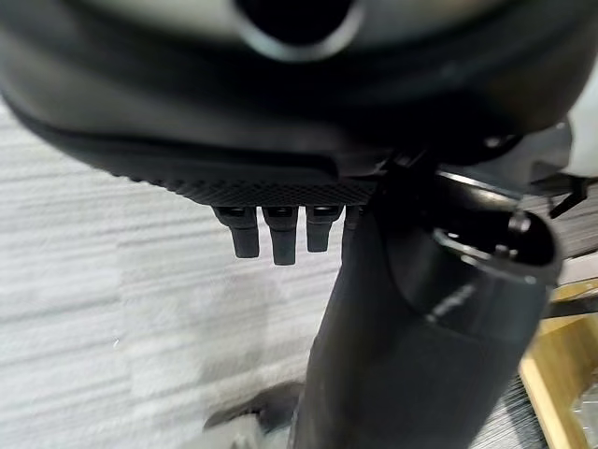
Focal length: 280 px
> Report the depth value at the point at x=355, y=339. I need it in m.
around 0.073 m
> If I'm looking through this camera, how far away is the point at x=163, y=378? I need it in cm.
around 50.4 cm
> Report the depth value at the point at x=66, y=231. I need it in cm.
around 52.1 cm
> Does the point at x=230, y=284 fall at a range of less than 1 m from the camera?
yes
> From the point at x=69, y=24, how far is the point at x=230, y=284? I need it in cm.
around 55.2 cm
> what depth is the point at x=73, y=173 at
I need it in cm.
around 54.5 cm
